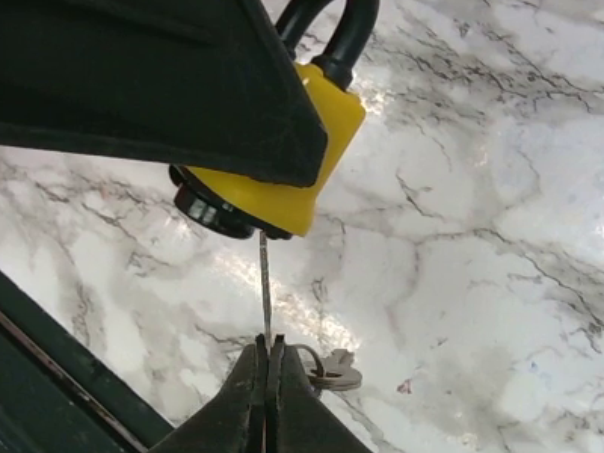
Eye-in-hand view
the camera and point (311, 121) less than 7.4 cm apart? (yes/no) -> no
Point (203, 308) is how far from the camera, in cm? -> 34.8 cm
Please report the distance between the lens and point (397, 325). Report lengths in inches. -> 12.1 in
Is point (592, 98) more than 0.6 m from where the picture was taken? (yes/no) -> no
